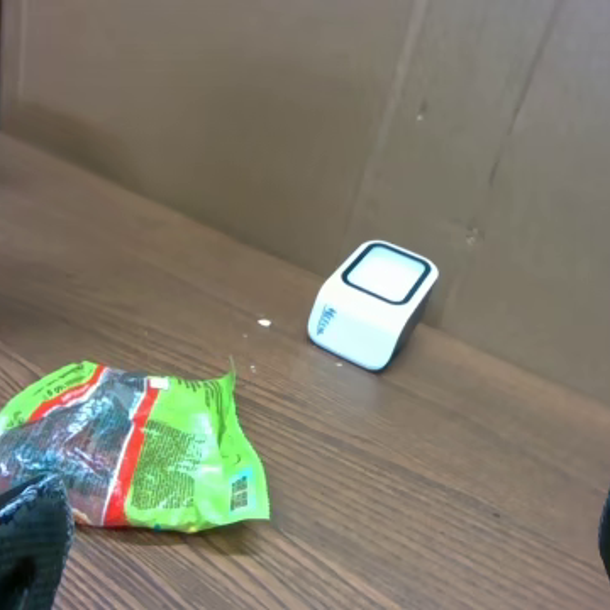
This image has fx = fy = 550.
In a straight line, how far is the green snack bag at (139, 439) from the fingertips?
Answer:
about 9.8 inches
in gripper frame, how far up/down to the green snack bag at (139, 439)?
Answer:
5.1 inches down
